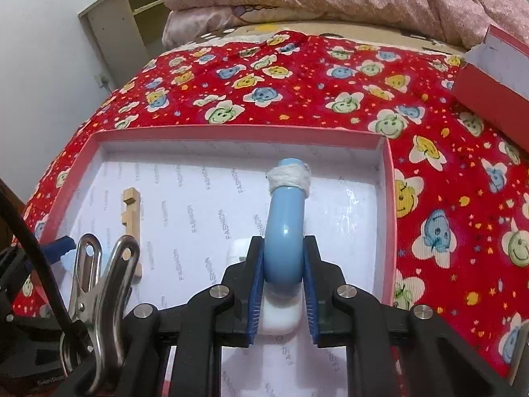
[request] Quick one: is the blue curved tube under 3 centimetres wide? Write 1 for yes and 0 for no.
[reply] 1
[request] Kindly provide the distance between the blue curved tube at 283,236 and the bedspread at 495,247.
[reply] ~15.1 centimetres
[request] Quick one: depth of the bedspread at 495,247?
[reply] ~12.5 centimetres
